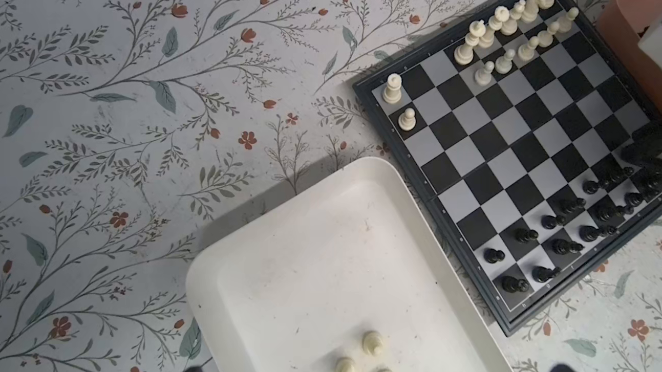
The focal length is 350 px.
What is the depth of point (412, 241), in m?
0.313
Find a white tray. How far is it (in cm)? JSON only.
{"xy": [336, 268], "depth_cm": 30.6}
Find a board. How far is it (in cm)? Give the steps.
Location: (503, 148)
Endpoints: (456, 24), (604, 259)
Apparent size = sqrt((604 - 456)^2 + (259 - 24)^2) = 278 px
Real size ≈ 24.8 cm
Depth = focal length * real size / apparent size = 350 * 24.8 / 278 = 31.2 cm
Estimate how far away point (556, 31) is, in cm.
35.3
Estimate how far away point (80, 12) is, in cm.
34.4
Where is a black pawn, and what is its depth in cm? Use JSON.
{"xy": [527, 236], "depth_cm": 29.0}
